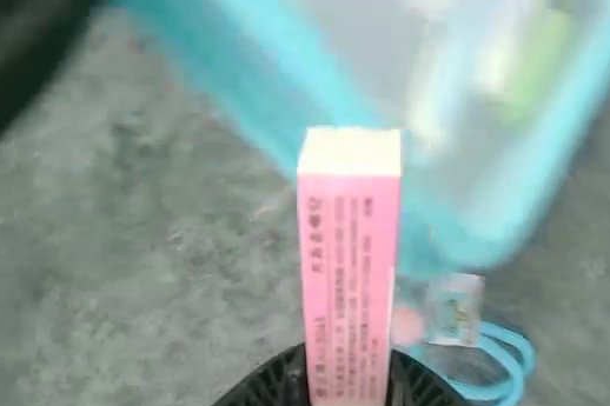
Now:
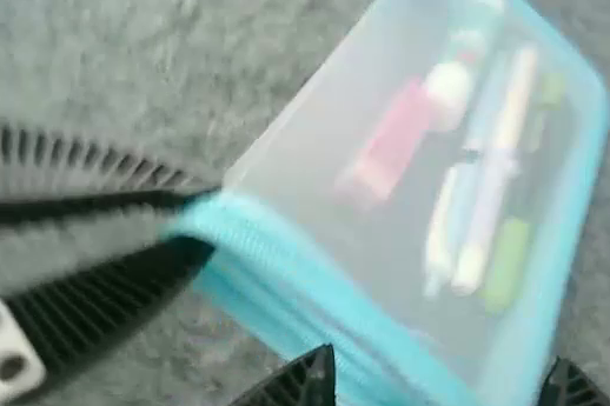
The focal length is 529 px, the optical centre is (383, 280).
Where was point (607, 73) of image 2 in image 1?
out of view
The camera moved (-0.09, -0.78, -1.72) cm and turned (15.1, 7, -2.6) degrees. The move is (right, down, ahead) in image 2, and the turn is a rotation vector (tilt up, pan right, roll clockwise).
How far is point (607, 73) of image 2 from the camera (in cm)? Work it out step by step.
Same point in image 1: out of view, so can't triangulate
Depth ≈ 28.5 cm
